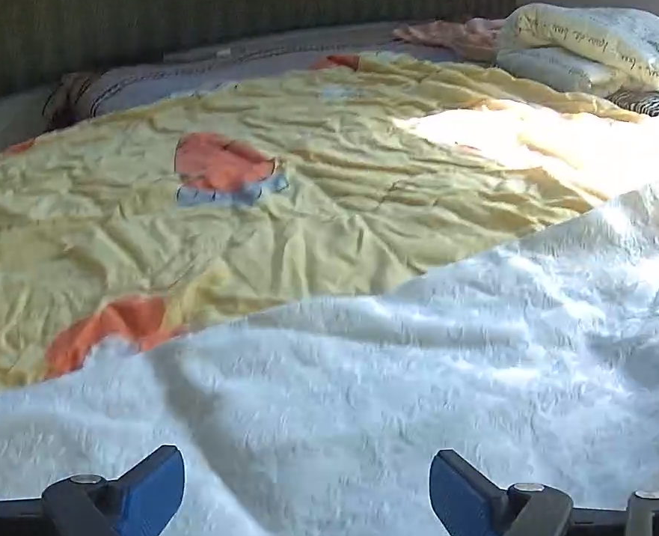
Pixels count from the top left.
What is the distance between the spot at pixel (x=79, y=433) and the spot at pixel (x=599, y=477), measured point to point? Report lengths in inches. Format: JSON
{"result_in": 8.7}
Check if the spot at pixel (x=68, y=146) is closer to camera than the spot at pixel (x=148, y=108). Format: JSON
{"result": true}
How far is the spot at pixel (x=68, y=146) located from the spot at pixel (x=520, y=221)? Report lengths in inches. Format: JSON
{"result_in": 20.9}
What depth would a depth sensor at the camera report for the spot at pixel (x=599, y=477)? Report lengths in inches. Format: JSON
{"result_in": 7.6}
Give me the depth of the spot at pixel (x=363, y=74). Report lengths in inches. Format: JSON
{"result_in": 32.0}
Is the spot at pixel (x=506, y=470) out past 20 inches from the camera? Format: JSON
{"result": false}
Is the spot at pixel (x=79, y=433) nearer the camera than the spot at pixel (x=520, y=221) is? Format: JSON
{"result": true}
